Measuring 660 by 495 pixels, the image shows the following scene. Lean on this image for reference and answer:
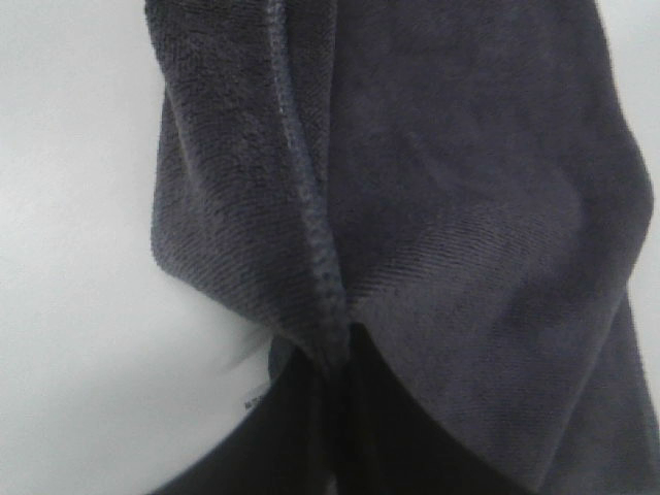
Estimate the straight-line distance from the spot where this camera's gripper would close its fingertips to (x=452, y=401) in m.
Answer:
0.073

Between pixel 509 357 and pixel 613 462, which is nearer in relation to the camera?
pixel 509 357

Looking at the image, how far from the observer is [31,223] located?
0.140 meters

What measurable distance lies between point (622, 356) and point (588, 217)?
6.1 centimetres

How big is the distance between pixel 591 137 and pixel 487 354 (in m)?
0.109

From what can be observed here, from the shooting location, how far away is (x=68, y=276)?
14.2cm

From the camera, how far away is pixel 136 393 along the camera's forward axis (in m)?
0.146

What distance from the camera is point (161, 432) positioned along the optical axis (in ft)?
0.483

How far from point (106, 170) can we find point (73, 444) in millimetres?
75

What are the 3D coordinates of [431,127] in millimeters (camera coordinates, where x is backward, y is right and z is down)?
(-190, 37, -38)

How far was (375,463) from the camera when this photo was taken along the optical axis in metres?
0.067

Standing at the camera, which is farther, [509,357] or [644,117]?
[644,117]

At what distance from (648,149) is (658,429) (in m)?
0.125

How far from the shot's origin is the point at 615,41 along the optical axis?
0.801 ft

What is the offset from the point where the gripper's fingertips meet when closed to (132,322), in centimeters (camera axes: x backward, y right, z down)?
(-2.7, -5.6, -0.5)

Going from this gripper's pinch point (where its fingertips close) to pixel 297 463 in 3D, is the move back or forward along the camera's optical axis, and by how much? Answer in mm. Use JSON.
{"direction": "back", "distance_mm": 54}

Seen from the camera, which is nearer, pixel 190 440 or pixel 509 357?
pixel 190 440

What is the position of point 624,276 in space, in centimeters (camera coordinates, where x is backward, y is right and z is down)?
(-21.2, 12.0, 1.9)

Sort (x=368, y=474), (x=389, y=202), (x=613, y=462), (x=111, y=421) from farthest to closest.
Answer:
(x=613, y=462) → (x=389, y=202) → (x=111, y=421) → (x=368, y=474)

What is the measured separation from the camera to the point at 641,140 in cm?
24.3

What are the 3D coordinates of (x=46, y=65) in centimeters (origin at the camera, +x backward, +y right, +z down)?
(-14.6, -7.9, -4.6)

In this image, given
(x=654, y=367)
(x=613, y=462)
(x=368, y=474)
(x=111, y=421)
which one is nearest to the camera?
(x=368, y=474)

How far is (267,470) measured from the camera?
0.212 ft

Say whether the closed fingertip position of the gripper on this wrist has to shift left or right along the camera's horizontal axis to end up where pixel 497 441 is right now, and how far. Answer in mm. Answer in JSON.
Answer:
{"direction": "right", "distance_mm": 57}

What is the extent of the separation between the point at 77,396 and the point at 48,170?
0.203 ft

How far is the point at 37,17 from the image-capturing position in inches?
5.77
